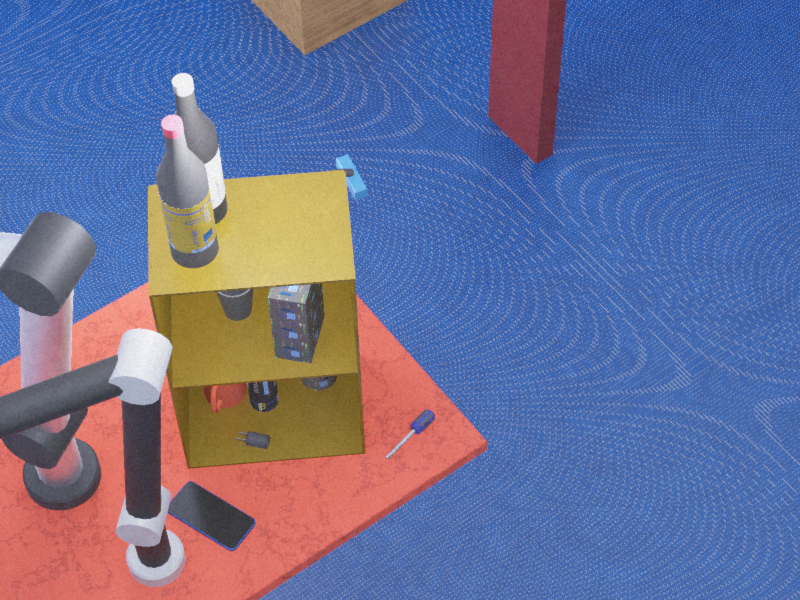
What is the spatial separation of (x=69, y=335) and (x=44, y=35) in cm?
247.9

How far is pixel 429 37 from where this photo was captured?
16.252ft

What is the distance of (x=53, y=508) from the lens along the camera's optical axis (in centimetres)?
308.3

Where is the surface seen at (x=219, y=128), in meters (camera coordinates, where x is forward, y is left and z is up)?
(4.767, 0.493, 0.468)

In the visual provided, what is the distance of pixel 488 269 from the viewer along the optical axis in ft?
14.69

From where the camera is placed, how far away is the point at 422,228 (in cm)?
455.8

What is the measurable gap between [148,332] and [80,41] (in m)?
2.64

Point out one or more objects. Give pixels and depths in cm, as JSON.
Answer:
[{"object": "bottle", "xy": [185, 200], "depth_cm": 259.2}, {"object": "plug", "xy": [255, 439], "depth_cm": 314.0}]

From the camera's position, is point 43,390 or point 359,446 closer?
point 43,390

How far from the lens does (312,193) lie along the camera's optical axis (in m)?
2.81

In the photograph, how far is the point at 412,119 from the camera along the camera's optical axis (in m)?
4.78

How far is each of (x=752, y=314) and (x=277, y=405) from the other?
162.7 centimetres

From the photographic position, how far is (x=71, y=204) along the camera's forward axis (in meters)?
4.62

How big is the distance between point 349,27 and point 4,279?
2597 mm

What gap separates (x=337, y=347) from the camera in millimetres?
2960

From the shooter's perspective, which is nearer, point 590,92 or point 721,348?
point 721,348

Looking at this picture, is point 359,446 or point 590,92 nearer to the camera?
point 359,446

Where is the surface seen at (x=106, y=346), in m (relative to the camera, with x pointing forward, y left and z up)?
(3.294, 0.554, -0.088)
